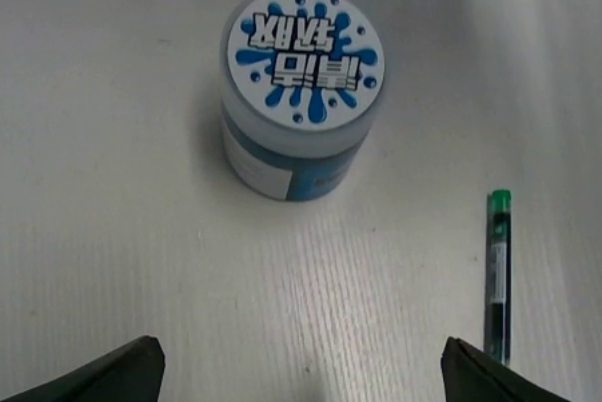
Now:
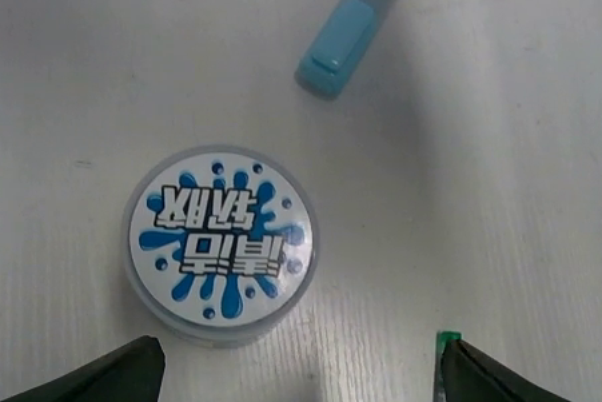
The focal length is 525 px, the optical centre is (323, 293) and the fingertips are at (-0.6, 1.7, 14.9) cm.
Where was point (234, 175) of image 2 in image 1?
[314, 6]
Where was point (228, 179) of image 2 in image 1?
[310, 9]
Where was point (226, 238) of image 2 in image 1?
[310, 57]
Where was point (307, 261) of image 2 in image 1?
[381, 78]
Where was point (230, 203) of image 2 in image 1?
[312, 29]
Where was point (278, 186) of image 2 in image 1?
[353, 16]
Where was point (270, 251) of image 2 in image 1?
[348, 69]
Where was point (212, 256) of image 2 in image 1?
[298, 72]
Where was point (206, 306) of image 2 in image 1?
[295, 112]
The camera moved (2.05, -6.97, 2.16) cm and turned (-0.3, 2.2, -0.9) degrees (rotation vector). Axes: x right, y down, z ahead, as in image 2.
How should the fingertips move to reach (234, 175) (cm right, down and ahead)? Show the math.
Match in image 1: (314, 6)
Lens distortion: small
With the camera's turn undone = (314, 6) rotated by (0.3, -2.2, 0.9) degrees = (298, 2)
Shift in y = 2 - 175 = -173 px
Pixels from centre = 2 - 293 = -291 px
Depth = (focal length * move down - pixels from centre * move ahead) / shift = (525 * (-6.97) - (-291) * 2.16) / (-173) = (-3659.25 - (-628.56)) / (-173) = -3030.69 / (-173) = 17.5 cm
Right of the camera = (x - centre x) * depth / focal length = (234 - 323) * 17.5 / 525 = -3.0 cm
Down from the camera = (y - centre y) * depth / focal length = (175 - 293) * 17.5 / 525 = -3.9 cm
Offset = (right, down, depth) - fingertips = (-3.0, -3.9, 17.5) - (-0.6, 1.7, 14.9) = (-2.4, -5.6, 2.6) cm
If I closed now, would that point be between the fingertips? no
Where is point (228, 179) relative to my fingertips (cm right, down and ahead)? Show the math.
Match in image 1: (310, 9)
Lens distortion: small
With the camera's turn undone = (310, 9) rotated by (0.3, -2.2, 0.9) degrees = (294, 5)
Shift in y = 5 - 179 = -174 px
Pixels from centre = 5 - 293 = -288 px
Depth = (focal length * move down - pixels from centre * move ahead) / shift = (525 * (-6.97) - (-288) * 2.16) / (-174) = (-3659.25 - (-622.08)) / (-174) = -3037.17 / (-174) = 17.5 cm
Right of the camera = (x - centre x) * depth / focal length = (228 - 323) * 17.5 / 525 = -3.2 cm
Down from the camera = (y - centre y) * depth / focal length = (179 - 293) * 17.5 / 525 = -3.8 cm
Offset = (right, down, depth) - fingertips = (-3.2, -3.8, 17.5) - (-0.6, 1.7, 14.9) = (-2.6, -5.5, 2.6) cm
If I closed now, would that point be between the fingertips? no
